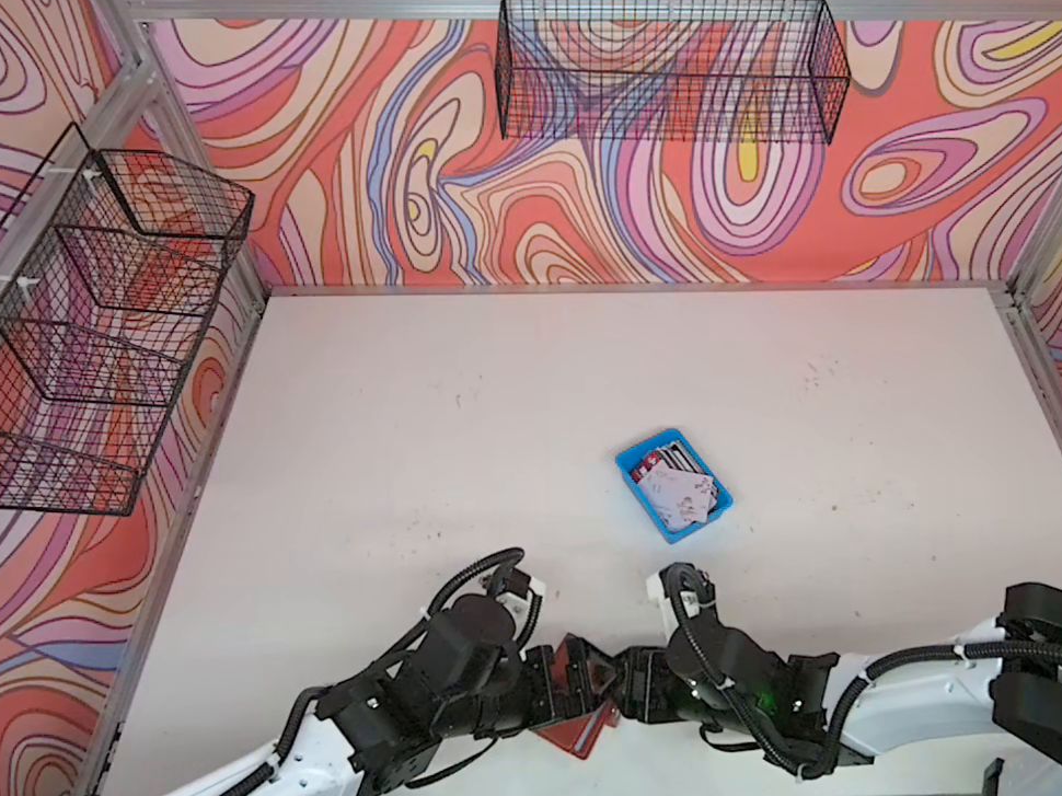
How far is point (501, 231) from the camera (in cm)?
120.7
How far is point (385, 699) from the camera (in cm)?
62.6
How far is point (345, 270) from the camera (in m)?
1.246
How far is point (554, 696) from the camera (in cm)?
70.4
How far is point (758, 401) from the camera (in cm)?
110.8
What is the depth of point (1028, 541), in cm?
97.1
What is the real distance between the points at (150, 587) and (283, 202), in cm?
54.5
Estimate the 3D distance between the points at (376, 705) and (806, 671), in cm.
35.2
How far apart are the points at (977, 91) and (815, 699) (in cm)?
81.0
